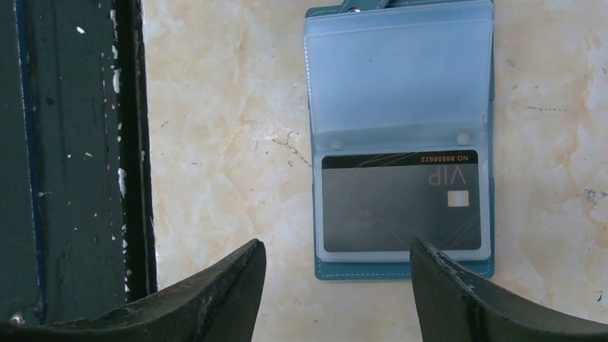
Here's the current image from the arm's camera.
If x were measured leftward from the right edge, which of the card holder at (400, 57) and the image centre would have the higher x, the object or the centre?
the centre
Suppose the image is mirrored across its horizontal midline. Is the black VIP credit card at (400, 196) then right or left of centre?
right
